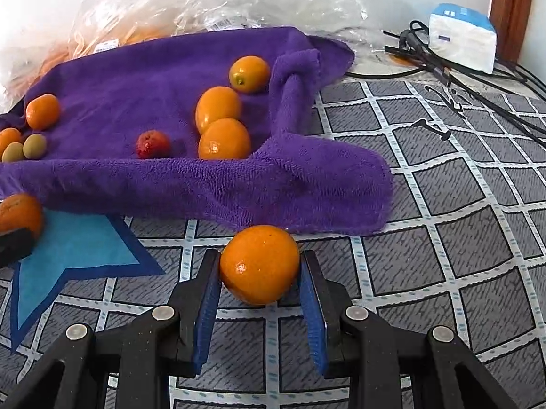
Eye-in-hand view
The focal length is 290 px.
Which way would you flick the small red fruit at (x=153, y=143), right or left from the camera's view, to widen its gap to the small orange at (x=260, y=262)?
[A] right [B] left

[B]

If this photo were mirrored horizontally, which would appear on the left, the small orange at (x=260, y=262) or the small red fruit at (x=153, y=143)?
[A] the small orange [B] the small red fruit

[A]

If someone said the small orange at (x=260, y=262) is nearer the camera than the small red fruit at (x=153, y=143), would they be right or wrong?
[A] right [B] wrong

[A]

If someone denied that the small orange at (x=260, y=262) is nearer the camera than the small red fruit at (x=153, y=143), would they be right or wrong?
[A] wrong [B] right

[A]

